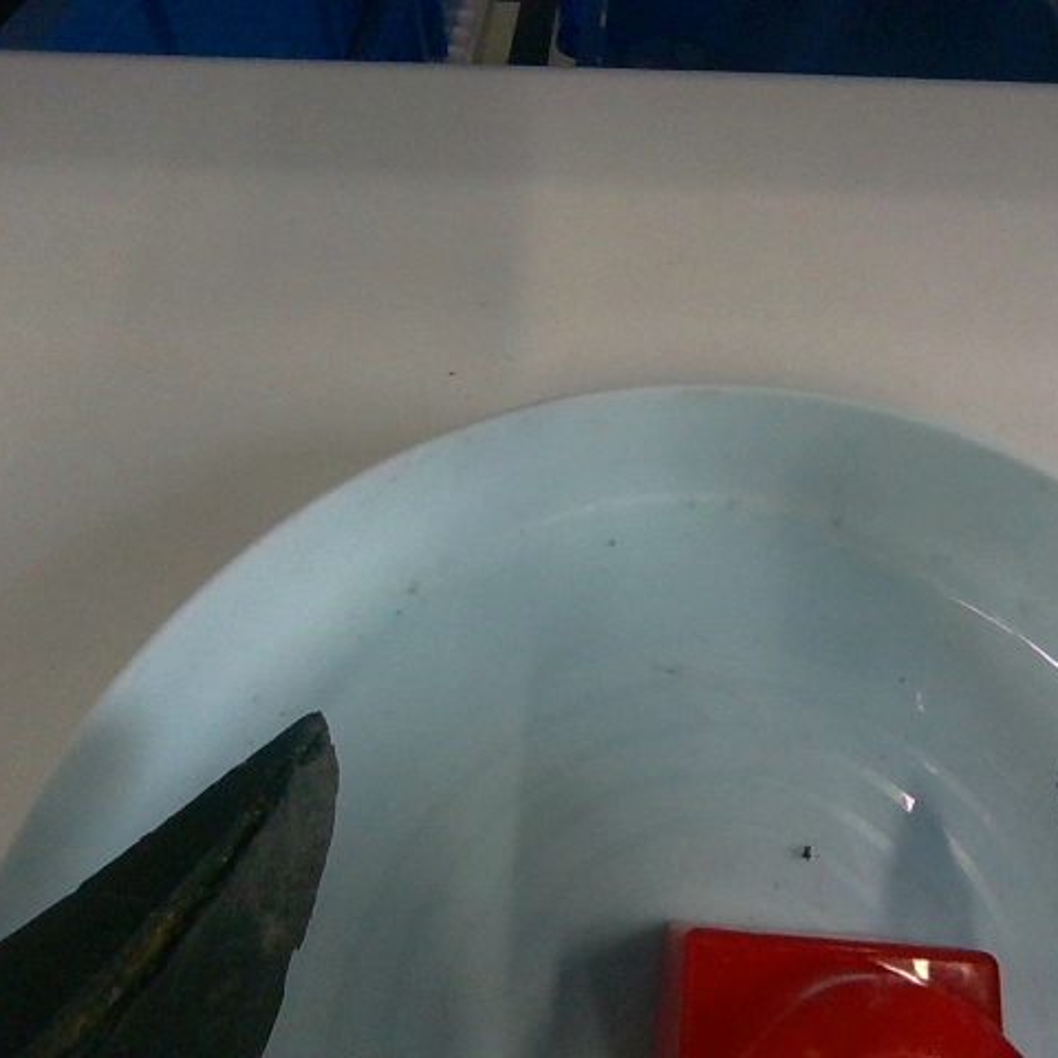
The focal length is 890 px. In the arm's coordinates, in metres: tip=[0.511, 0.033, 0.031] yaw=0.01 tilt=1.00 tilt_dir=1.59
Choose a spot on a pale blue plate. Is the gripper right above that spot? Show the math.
Pale blue plate: at (567, 640)
Where the gripper would land: (686, 796)
Offset right in the image ≈ -0.018 m
Offset up in the image ≈ 0.023 m
Image right, in the arm's axes = (cos(yaw), sin(yaw)) = (cos(0.01), sin(0.01)) = (1.000, 0.010)
Image up, in the arm's axes = (-sin(yaw), cos(yaw)) = (-0.010, 1.000)
Move = offset right × image right + offset up × image up = -0.018 × (1.000, 0.010) + 0.023 × (-0.010, 1.000) = (-0.018, 0.023) m
Goal = tip + move = (0.511, 0.033) + (-0.018, 0.023) = (0.493, 0.056) m
Distance to move = √((-0.018)² + 0.023²) = 0.029 m
Lined up (within 0.02 m)? 0.029 ≥ 0.02, so no
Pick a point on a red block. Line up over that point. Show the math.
Red block: at (840, 999)
Where the gripper would land: (686, 796)
Offset right in the image ≈ 0.016 m
Offset up in the image ≈ -0.026 m
Image right, in the arm's axes = (cos(yaw), sin(yaw)) = (cos(0.01), sin(0.01)) = (1.000, 0.010)
Image up, in the arm's axes = (-sin(yaw), cos(yaw)) = (-0.010, 1.000)
Move = offset right × image right + offset up × image up = 0.016 × (1.000, 0.010) + (-0.026) × (-0.010, 1.000) = (0.016, -0.026) m
Goal = tip + move = (0.511, 0.033) + (0.016, -0.026) = (0.527, 0.007) m
Distance to move = √(0.016² + (-0.026)²) = 0.031 m
Already lined up (within 0.02 m)? 0.031 ≥ 0.02, so no
